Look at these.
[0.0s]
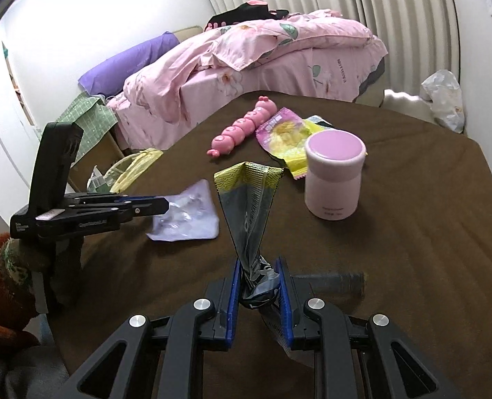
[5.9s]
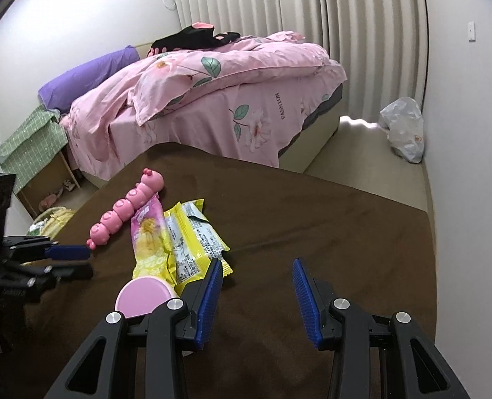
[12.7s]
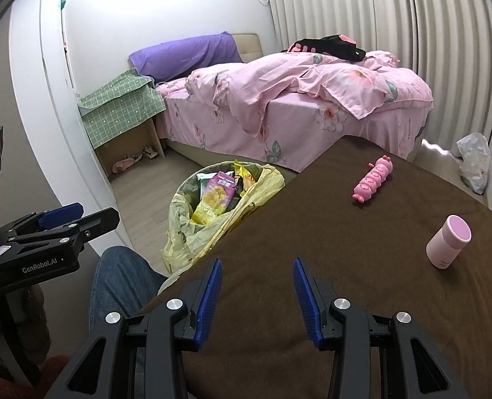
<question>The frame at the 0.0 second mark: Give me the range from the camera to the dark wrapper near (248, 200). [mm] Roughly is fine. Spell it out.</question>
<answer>Ninety-nine millimetres.</answer>
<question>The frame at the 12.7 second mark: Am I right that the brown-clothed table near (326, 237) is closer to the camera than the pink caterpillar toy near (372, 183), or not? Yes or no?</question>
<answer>Yes.</answer>
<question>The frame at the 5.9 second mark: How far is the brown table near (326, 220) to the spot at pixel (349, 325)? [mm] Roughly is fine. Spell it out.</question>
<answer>One hundred ninety-two millimetres.</answer>
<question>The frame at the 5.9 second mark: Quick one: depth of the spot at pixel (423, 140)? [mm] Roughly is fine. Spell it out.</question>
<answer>One thousand one hundred two millimetres.</answer>
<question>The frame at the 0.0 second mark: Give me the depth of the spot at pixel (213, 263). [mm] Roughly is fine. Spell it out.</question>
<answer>One hundred eighty-one millimetres.</answer>
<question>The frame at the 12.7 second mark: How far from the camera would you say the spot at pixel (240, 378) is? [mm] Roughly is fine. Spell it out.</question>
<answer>One hundred fifty-five millimetres.</answer>
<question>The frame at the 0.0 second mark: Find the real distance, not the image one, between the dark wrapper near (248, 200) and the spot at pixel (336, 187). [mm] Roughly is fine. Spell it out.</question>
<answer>Ninety-one millimetres.</answer>
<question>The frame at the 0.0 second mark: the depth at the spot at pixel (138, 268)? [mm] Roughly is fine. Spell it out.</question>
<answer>One hundred ninety-five millimetres.</answer>
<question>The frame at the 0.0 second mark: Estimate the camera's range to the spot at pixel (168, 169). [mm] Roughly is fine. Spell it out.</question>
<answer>Three hundred eleven millimetres.</answer>
